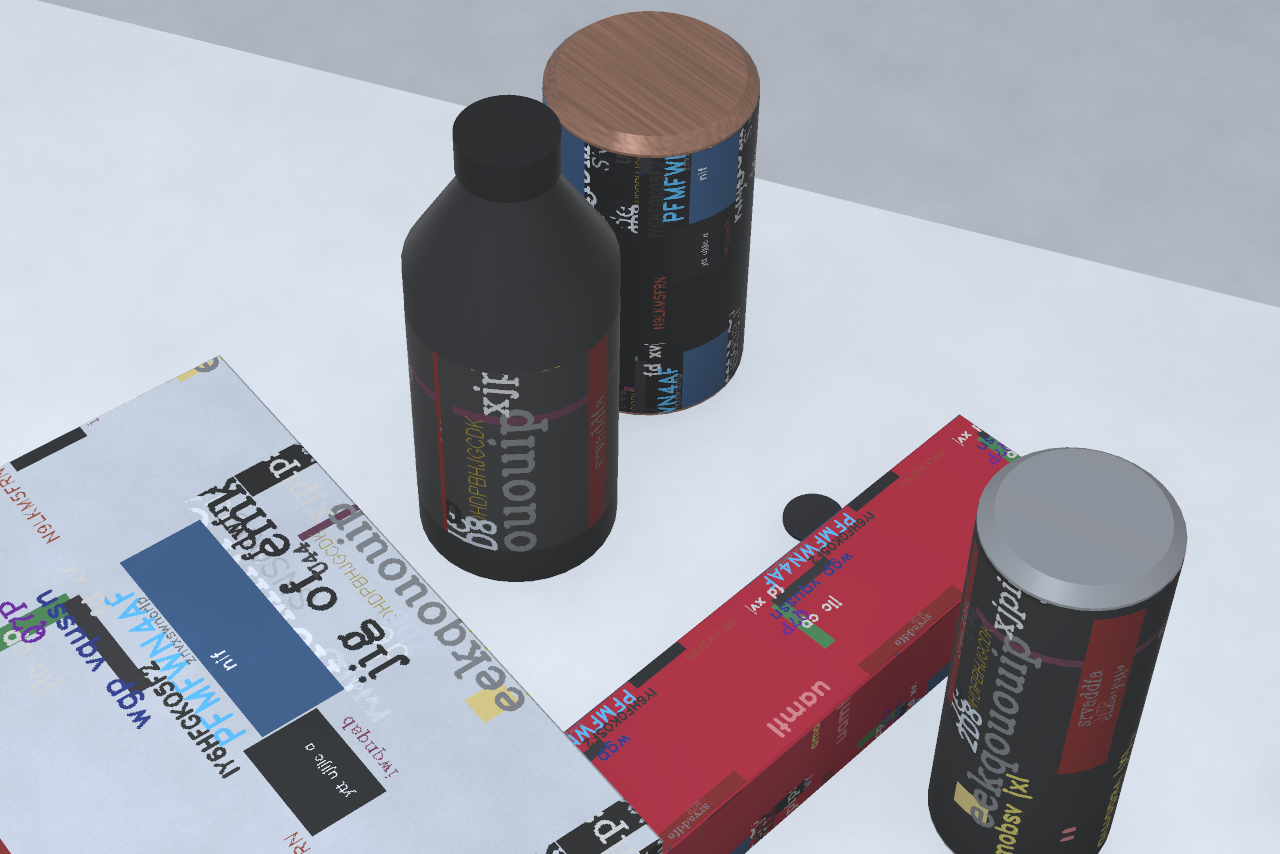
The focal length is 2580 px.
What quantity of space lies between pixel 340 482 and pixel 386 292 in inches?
3.41

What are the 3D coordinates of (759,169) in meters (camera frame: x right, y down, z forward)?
(0.087, -0.188, 1.885)

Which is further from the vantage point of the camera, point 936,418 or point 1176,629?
point 936,418

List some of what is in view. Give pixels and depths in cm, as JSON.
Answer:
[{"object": "can", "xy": [1053, 652], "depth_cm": 64.9}, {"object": "coin", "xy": [808, 514], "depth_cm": 82.0}]

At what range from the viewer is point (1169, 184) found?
6.173 ft

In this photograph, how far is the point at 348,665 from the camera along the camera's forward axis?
706 mm

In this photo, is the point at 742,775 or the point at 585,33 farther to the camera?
the point at 585,33

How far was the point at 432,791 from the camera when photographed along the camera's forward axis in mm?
679

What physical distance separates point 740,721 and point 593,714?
41mm

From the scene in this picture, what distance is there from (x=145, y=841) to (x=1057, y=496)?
25.0cm

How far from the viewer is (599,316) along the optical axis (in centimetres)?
73.4

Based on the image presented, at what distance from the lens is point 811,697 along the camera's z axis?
72.8cm

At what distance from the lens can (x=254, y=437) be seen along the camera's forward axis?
2.497ft

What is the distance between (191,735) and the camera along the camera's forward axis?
0.690 meters

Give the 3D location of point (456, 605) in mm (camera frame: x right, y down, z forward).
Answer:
(-57, 55, 796)

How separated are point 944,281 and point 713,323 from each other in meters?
0.110

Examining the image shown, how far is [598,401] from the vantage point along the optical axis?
76.0 centimetres

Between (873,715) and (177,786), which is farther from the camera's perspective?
(873,715)
